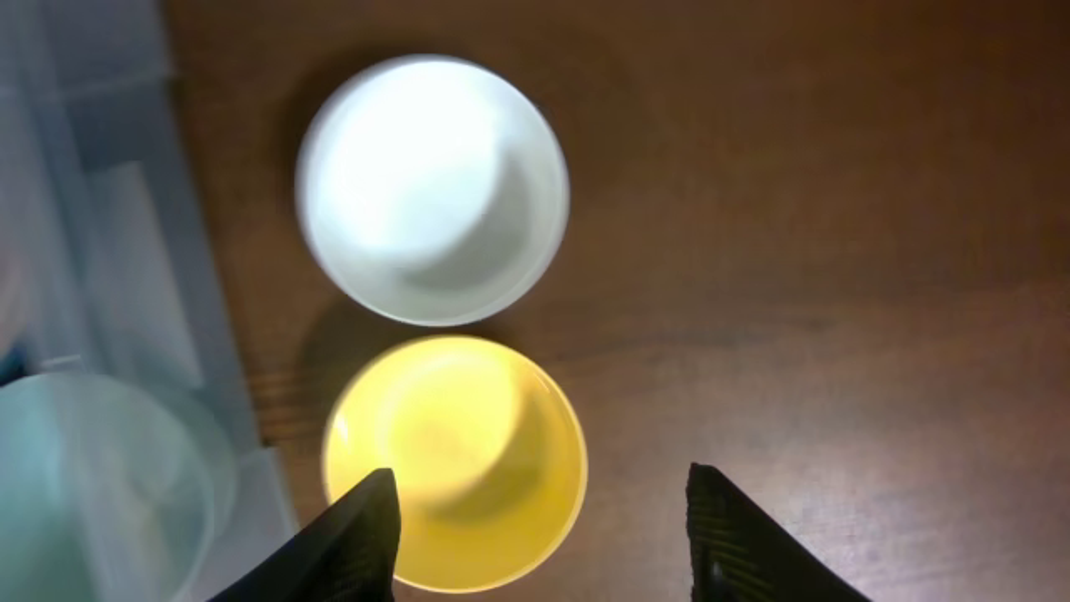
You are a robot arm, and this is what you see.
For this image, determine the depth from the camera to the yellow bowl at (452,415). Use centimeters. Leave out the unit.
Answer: 29.3
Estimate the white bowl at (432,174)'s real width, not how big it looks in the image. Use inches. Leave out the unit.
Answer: 4.8
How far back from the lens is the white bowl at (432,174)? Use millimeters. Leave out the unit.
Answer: 288
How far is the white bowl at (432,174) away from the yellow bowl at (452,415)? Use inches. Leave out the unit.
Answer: 5.1
